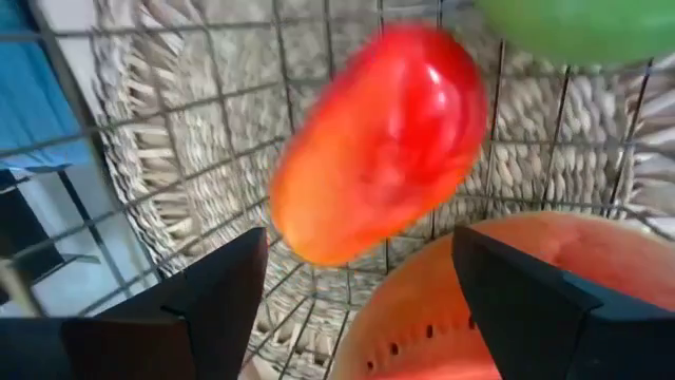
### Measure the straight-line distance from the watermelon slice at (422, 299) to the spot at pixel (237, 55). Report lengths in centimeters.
15.3 centimeters

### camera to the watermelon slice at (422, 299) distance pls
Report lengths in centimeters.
13.4 centimeters

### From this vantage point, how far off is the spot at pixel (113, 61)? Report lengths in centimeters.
21.8 centimeters

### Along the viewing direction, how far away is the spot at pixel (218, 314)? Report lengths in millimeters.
72 millimeters

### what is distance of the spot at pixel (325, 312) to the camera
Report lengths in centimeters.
24.4 centimeters

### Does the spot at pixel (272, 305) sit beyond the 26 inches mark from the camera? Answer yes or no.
No

